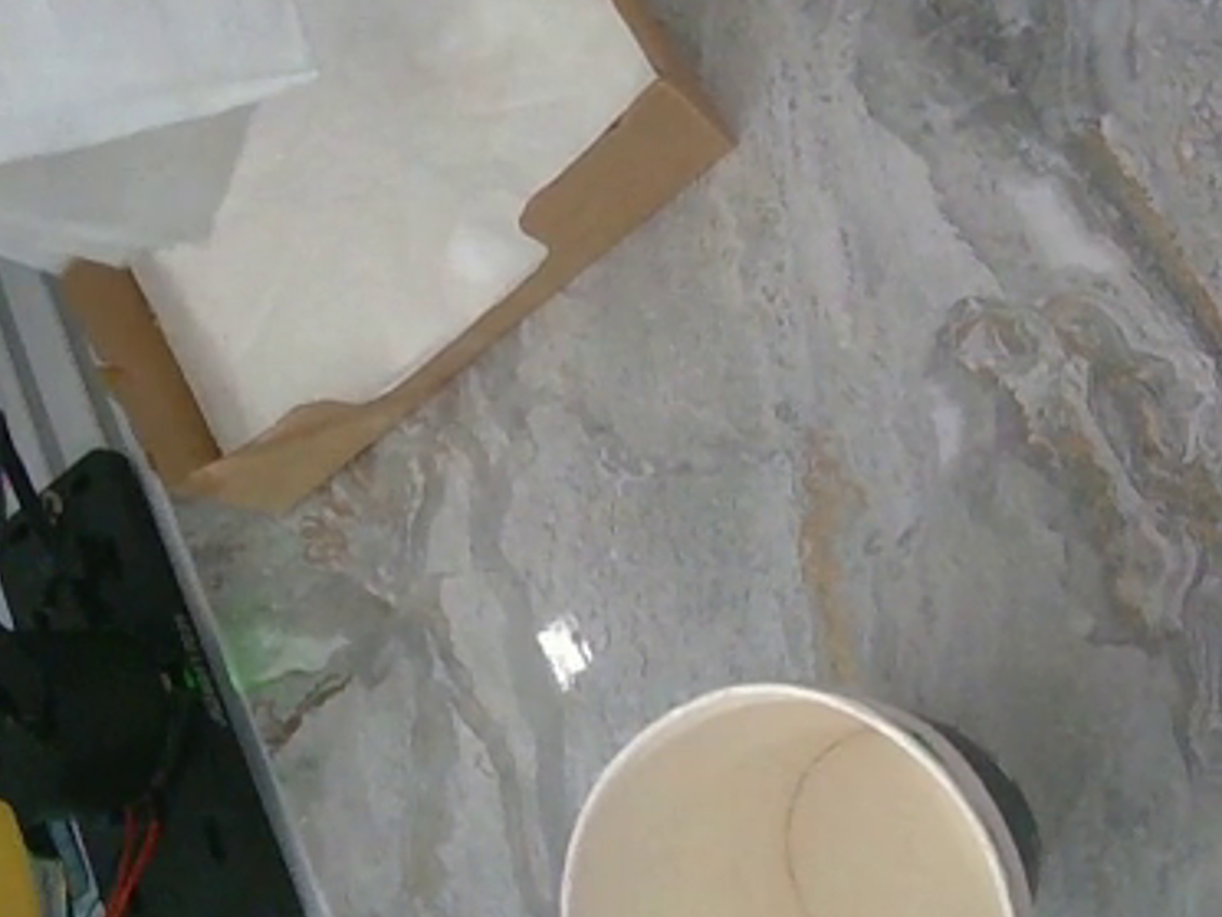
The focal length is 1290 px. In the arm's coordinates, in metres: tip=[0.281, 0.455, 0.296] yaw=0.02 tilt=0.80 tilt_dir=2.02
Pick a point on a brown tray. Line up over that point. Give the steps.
Brown tray: pixel (652, 165)
Going straight down, the gripper lands at: (986, 769)
Gap right in the image ≈ -0.096 m
Gap up in the image ≈ 0.173 m
Image right, in the arm's axes = (cos(yaw), sin(yaw)) = (cos(0.02), sin(0.02)) = (1.000, 0.020)
Image up, in the arm's axes = (-sin(yaw), cos(yaw)) = (-0.020, 1.000)
Move = gap right × image right + gap up × image up = -0.096 × (1.000, 0.020) + 0.173 × (-0.020, 1.000) = (-0.099, 0.171) m
New position = tip + move = (0.281, 0.455) + (-0.099, 0.171) = (0.182, 0.626) m
Distance to move = √((-0.099)² + 0.171²) = 0.198 m
Lined up before moving (within 0.02 m)? 0.198 ≥ 0.02, so no
